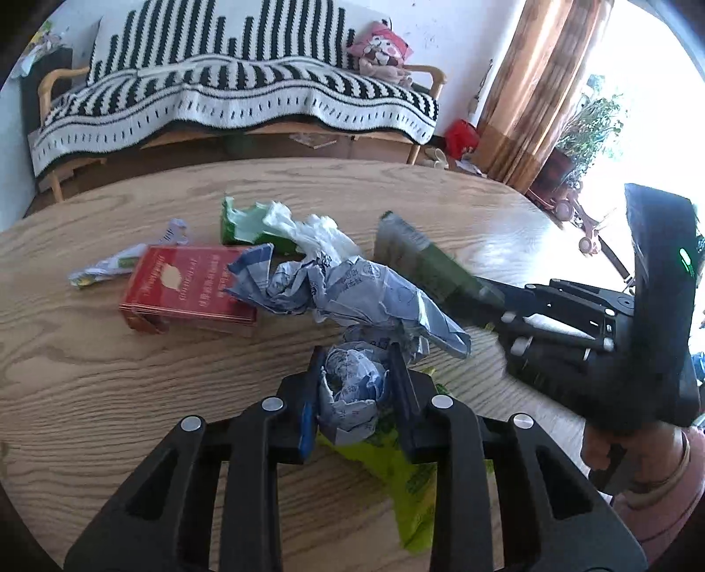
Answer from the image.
Comparing the curtain located at column 529, row 88 and the round wooden table located at column 132, row 396, the smaller distance from the camera belongs to the round wooden table.
Taking the red box located at column 185, row 291 as the reference, the striped black-and-white blanket located at column 229, row 101 is farther away by 486 mm.
Along the camera's viewing axis, the white plastic bag located at column 317, row 233 is 172 mm out.
From the lens, the small crumpled wrapper located at column 124, row 260 is about 140 mm away.
As the crow flies, the point at column 410, row 171 to the curtain located at column 529, row 88 is 2046 mm.
The z-distance from the camera to the crumpled blue-and-white printed paper located at column 353, row 396 is 93 mm.
The real-world distance between the striped black-and-white blanket located at column 229, row 101 and the round wooden table located at column 132, row 396 is approximately 840 mm.
The range from the camera to the point at column 248, row 122 is 699 mm.
